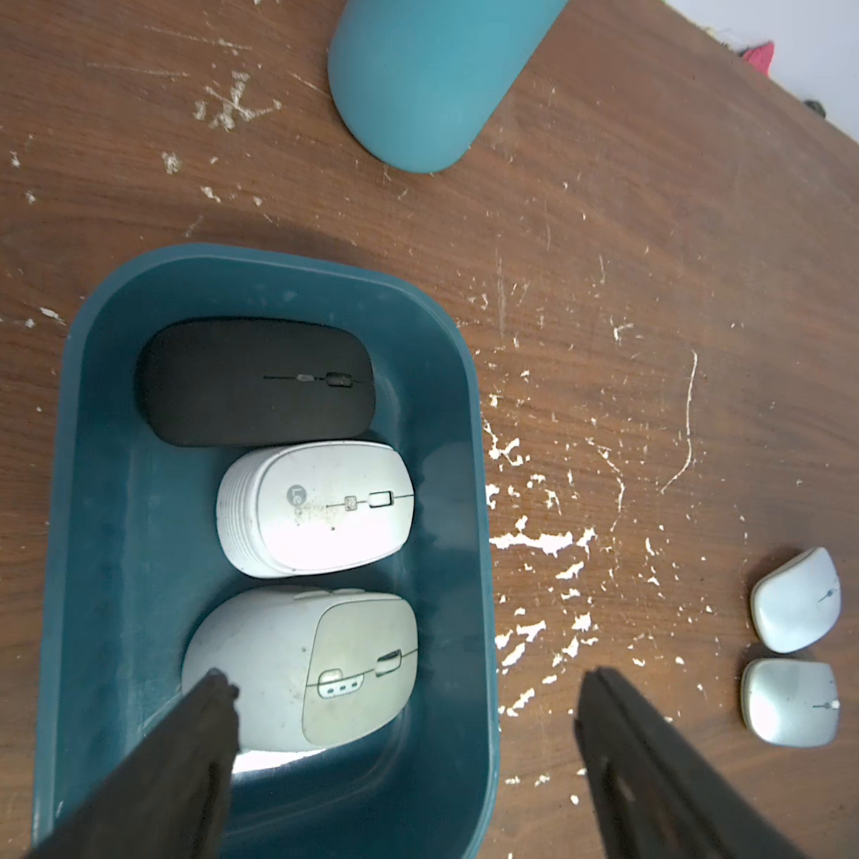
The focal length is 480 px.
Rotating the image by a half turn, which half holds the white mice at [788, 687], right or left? left
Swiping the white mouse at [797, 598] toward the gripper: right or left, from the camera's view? left
